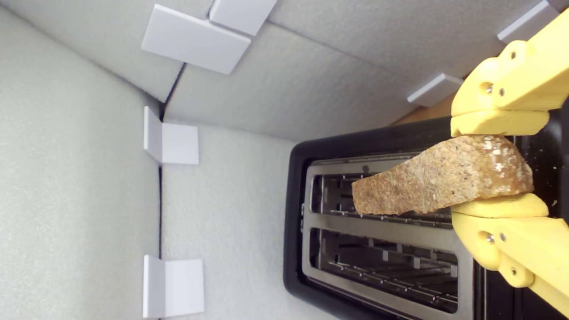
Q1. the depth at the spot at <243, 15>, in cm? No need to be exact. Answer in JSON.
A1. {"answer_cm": 39}

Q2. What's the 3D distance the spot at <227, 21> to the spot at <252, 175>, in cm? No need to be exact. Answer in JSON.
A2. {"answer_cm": 28}

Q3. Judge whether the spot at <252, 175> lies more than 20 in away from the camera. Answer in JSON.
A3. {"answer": true}

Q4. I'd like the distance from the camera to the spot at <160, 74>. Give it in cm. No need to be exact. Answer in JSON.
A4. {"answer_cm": 46}

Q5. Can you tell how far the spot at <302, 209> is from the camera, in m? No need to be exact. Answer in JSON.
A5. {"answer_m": 0.50}

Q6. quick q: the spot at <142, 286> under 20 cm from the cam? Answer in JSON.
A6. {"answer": false}

